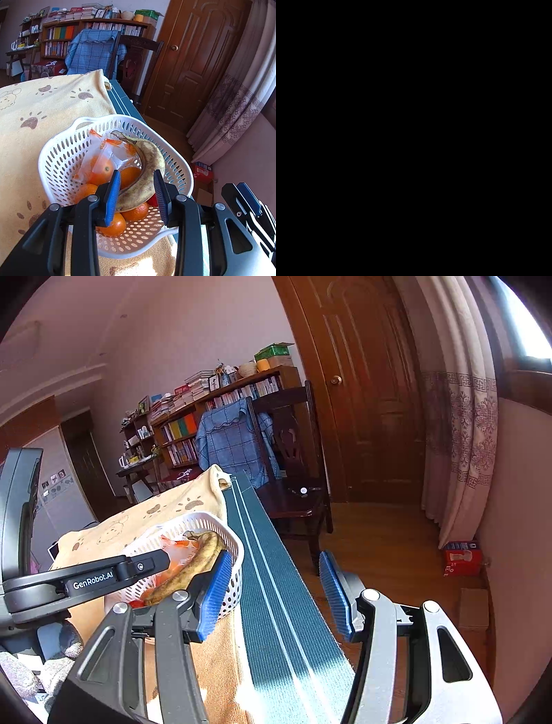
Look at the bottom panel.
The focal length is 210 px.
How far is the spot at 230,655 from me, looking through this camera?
15.7 centimeters
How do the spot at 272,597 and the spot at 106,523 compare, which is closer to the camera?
the spot at 272,597
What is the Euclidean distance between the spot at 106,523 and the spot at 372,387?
153.6 centimeters
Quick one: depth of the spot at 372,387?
111.5 centimeters
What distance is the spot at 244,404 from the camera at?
116.5 centimeters
